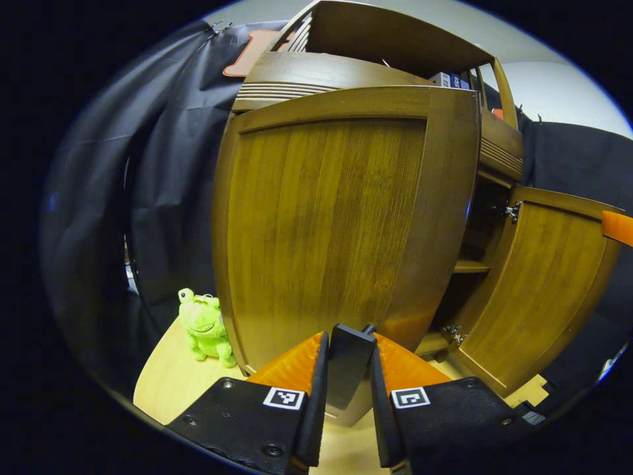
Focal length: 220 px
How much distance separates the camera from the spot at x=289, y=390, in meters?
0.070
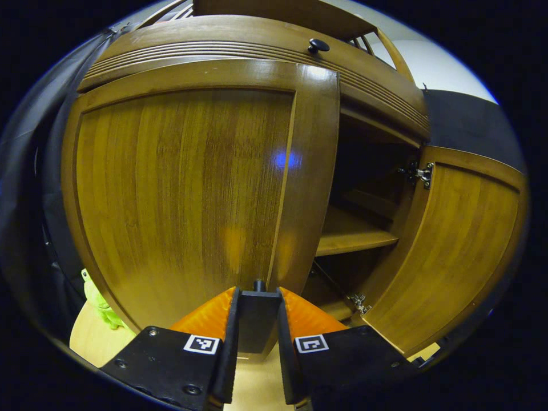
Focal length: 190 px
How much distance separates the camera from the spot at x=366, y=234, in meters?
0.284
